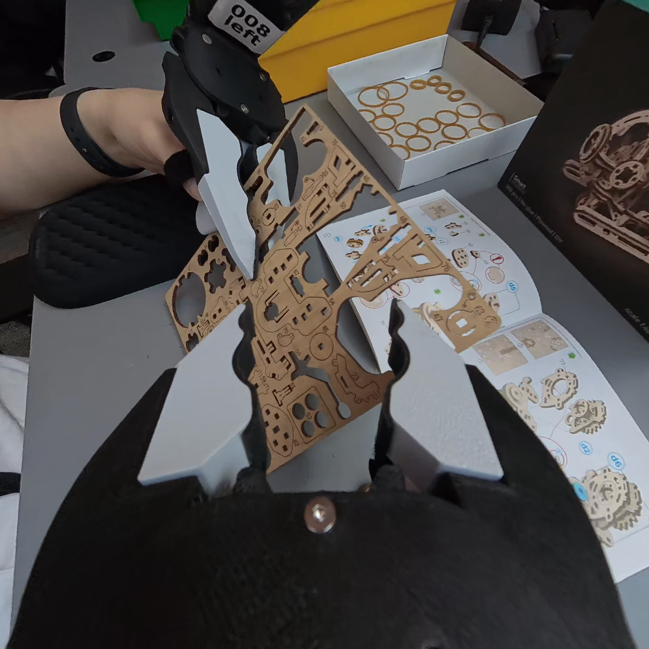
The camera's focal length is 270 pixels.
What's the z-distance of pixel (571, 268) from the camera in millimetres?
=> About 235 mm.
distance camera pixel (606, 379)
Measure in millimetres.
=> About 197 mm.
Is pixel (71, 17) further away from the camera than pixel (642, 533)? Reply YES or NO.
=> YES.
